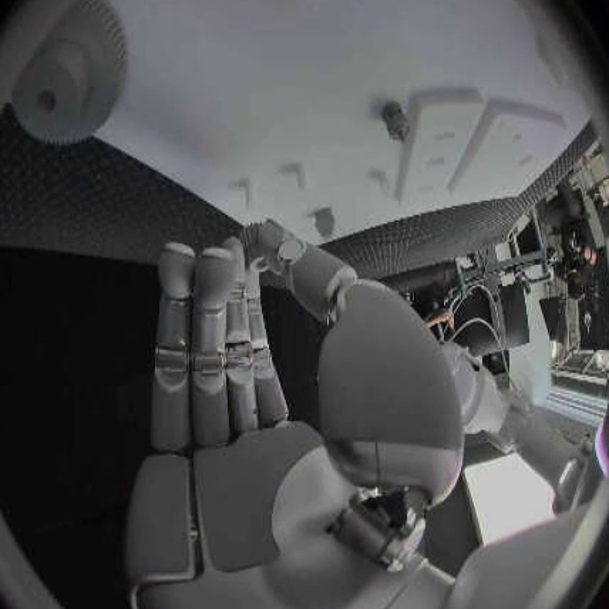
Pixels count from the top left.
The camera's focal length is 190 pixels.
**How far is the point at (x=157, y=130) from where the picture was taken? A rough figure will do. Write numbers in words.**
Seven centimetres

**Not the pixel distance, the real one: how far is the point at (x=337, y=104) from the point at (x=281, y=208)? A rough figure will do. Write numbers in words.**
Ten centimetres

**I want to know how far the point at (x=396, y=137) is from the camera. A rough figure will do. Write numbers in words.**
Nine centimetres

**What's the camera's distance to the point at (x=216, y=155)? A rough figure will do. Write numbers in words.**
Ten centimetres

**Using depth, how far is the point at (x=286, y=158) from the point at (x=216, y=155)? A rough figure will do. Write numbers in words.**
Five centimetres

